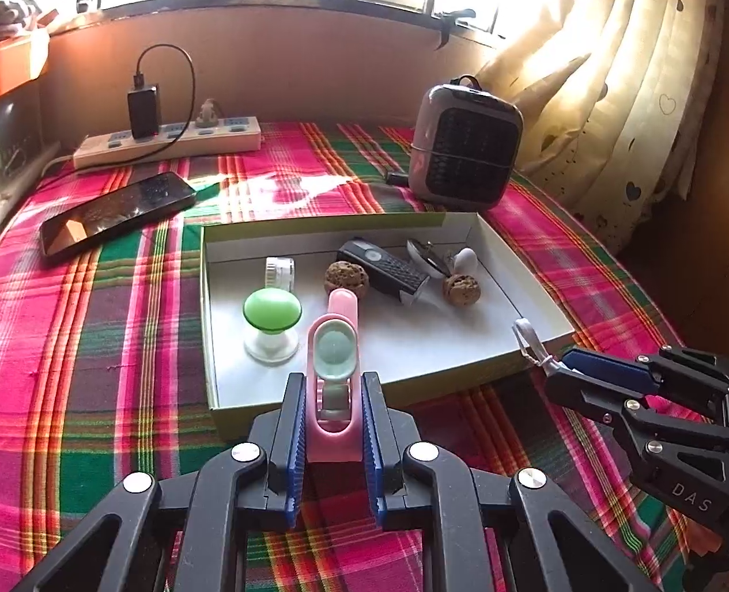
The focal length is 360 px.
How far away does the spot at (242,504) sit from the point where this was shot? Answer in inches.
I'd estimate 2.5 inches.
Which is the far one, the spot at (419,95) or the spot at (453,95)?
The spot at (419,95) is farther.
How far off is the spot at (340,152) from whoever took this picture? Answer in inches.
That's 17.9 inches.
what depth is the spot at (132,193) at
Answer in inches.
About 11.4 inches from the camera.
